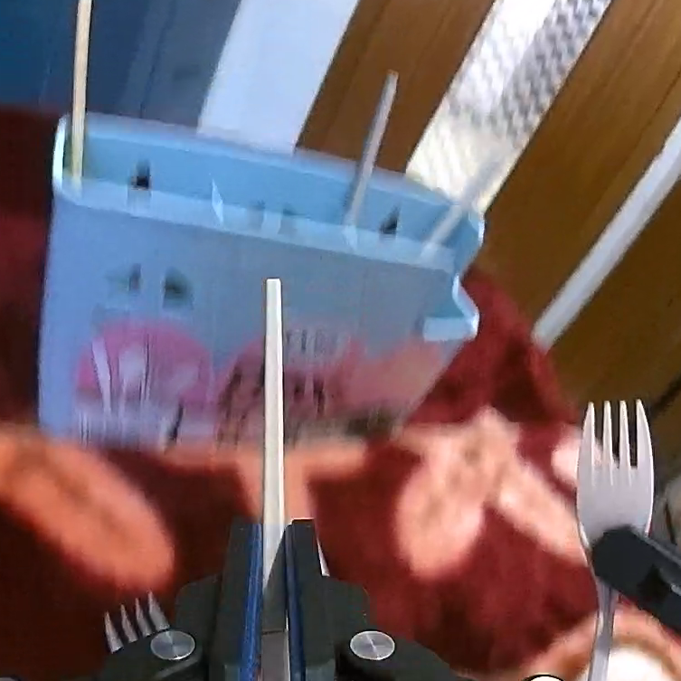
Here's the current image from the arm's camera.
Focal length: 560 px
1. What's the as-the-crow-flies distance from the light blue utensil holder near (172,230) to the chopstick near (81,83)? (in centimetres) Return JSON.
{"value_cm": 7.6}
2. Quick one: depth of the chopstick near (81,83)? (in centimetres) Return JSON.
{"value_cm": 17.5}
3. I'd like to know the distance between the thin stick near (358,193) and the white fork near (146,606). (in centimetres) Return JSON.
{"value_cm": 18.9}
4. Not the length, the width: how wide is the light blue utensil holder near (172,230)? (in centimetres) Return JSON.
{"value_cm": 12.5}
